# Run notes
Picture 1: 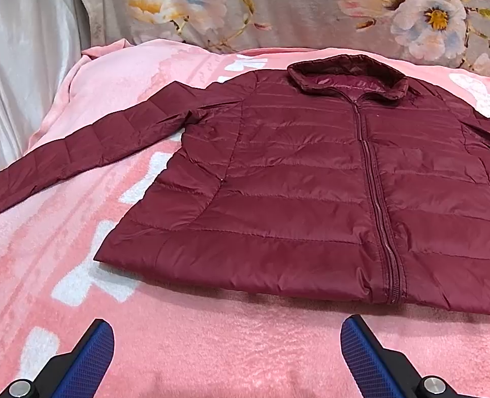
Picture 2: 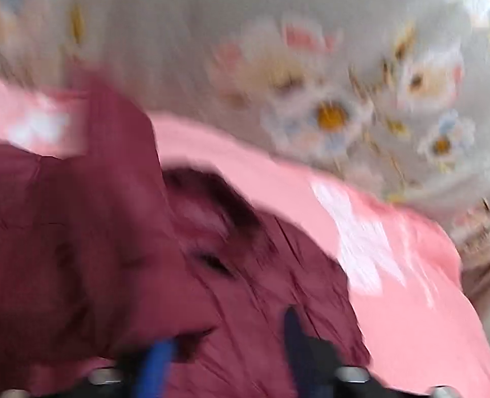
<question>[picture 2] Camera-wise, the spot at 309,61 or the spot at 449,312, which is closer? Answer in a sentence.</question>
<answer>Weighing the spot at 309,61 against the spot at 449,312 for camera distance, the nearer is the spot at 309,61.</answer>
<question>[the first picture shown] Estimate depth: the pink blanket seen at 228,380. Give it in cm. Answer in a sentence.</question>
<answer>Along the camera's viewing axis, the pink blanket seen at 228,380 is 19.8 cm out.</answer>
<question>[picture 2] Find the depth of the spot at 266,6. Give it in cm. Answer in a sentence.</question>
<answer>Seen from the camera, the spot at 266,6 lies at a depth of 38.7 cm.</answer>
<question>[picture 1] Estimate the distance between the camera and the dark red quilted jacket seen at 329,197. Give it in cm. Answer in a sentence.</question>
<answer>From where the picture was taken, the dark red quilted jacket seen at 329,197 is about 31.1 cm away.</answer>
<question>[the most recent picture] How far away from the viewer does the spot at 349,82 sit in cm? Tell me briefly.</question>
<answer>The depth of the spot at 349,82 is 51.1 cm.</answer>
